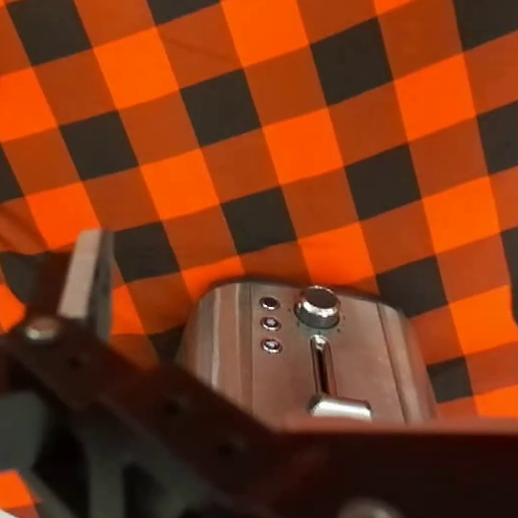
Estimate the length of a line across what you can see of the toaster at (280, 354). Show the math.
Real size ≈ 14.5 cm
Edge pixels: (181, 346), (424, 368)
Apparent size = √((424 − 181)² + (368 − 346)²) = 244 px
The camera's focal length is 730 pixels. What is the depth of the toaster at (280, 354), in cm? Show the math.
Depth = focal length × real size ÷ apparent size = 730 × 14.5 ÷ 244 = 43.4 cm
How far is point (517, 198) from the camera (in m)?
0.447
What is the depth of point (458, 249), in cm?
46.4
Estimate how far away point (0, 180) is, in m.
0.479
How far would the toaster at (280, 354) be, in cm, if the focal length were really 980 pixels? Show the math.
Depth = focal length × real size ÷ apparent size = 980 × 14.5 ÷ 244 = 58.2 cm
